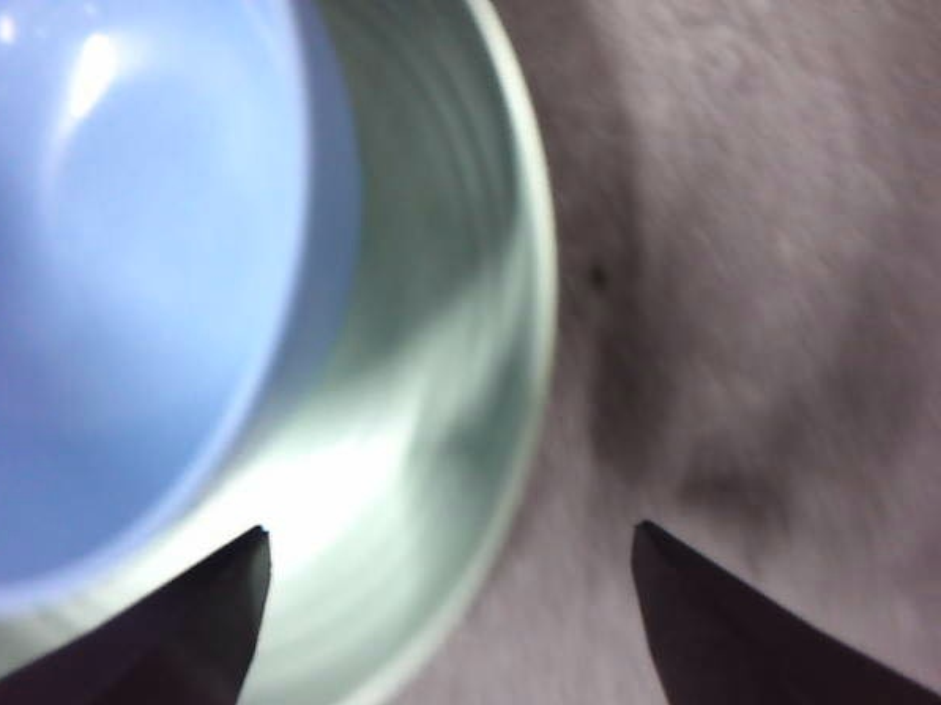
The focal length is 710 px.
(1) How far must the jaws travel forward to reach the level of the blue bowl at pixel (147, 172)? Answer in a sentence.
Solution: The fingertips would draw even with the blue bowl at pixel (147, 172) after a forward move of 70 millimeters.
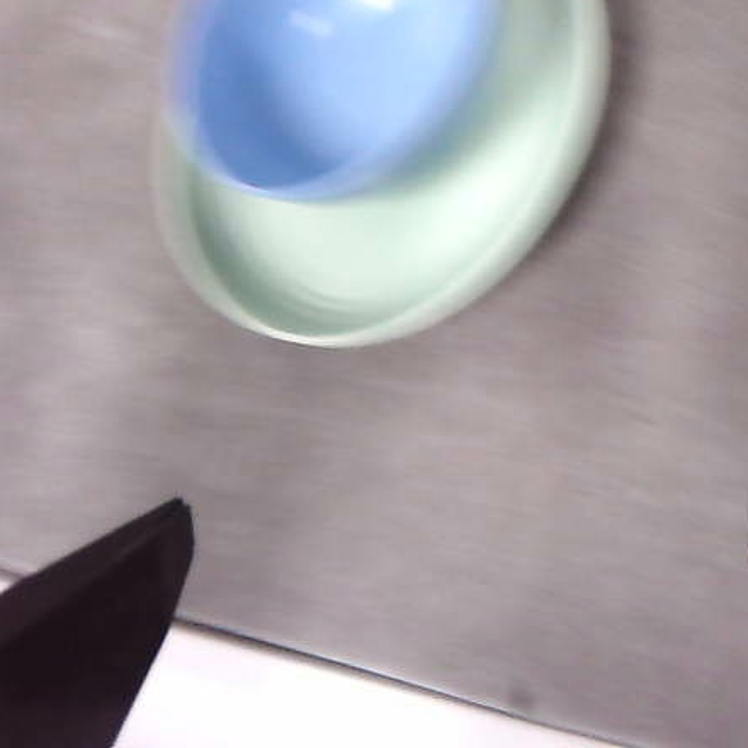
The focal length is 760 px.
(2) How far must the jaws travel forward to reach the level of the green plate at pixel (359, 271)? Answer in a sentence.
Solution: The fingertips would draw even with the green plate at pixel (359, 271) after a forward move of 203 millimeters.
